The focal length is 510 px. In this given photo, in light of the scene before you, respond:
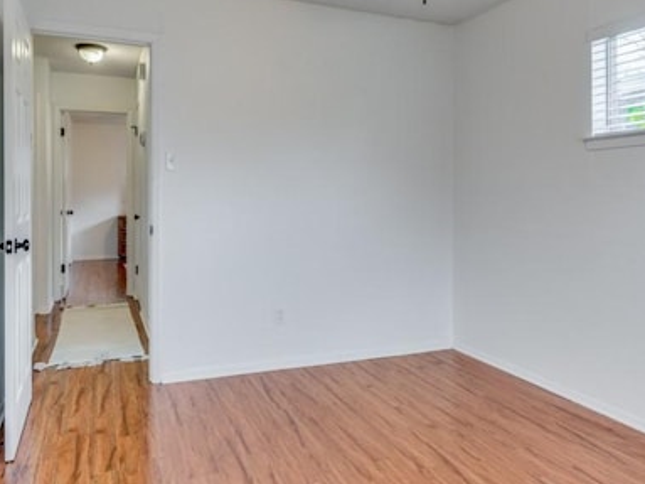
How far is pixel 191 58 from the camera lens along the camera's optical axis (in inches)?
123

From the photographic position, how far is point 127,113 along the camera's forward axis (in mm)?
5394

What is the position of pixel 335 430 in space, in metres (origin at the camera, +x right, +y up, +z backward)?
(0.06, -0.93, -2.64)

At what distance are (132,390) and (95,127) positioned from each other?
6.64 m

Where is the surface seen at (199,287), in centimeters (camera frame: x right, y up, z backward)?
(-79, -28, -326)

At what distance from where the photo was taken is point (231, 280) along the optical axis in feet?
11.0

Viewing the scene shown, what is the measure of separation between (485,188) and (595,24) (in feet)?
4.11

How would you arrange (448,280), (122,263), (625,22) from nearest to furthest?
(625,22)
(448,280)
(122,263)

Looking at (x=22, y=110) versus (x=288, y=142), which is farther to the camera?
(x=288, y=142)

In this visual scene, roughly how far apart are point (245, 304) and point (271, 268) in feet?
0.96

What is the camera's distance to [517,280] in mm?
3486

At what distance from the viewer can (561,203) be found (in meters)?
3.14

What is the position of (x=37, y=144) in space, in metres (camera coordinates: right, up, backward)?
(-2.66, 0.92, -4.59)

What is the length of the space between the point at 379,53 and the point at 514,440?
8.57ft

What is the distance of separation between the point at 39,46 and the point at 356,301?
11.2ft

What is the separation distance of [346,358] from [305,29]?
2300 mm

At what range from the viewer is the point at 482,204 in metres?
3.75

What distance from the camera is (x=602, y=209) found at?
9.53 feet

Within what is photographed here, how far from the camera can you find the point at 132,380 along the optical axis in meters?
3.21

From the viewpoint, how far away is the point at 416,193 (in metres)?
3.89

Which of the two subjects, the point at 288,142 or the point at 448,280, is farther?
the point at 448,280

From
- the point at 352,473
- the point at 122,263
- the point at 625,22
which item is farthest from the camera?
the point at 122,263
